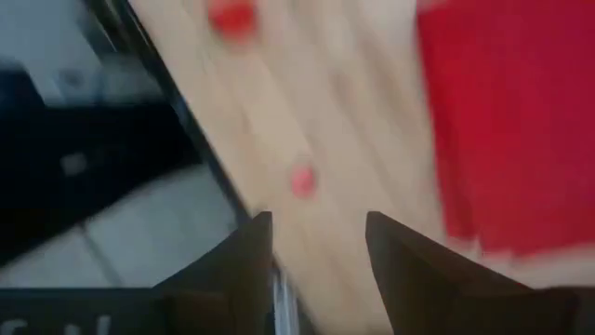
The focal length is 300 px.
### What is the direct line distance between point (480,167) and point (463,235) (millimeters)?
About 63 millimeters.

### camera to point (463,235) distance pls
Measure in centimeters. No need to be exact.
About 26 centimeters.

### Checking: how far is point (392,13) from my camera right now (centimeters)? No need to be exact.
About 24 centimeters.

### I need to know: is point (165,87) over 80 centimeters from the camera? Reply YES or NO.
NO.

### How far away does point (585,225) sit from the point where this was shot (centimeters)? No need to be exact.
About 22 centimeters.

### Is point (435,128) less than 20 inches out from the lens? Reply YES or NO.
YES.

